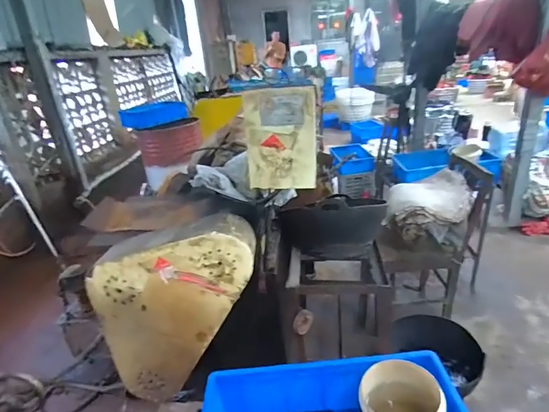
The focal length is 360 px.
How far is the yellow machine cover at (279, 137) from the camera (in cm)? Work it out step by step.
Edges: (279, 87), (279, 189)
Physical size ≈ 29.2 cm
Size in the image = 189 - 87 = 102 px
Distance from the camera = focal length × physical size / size in the image = 360 × 29.2 / 102 = 103.1 cm
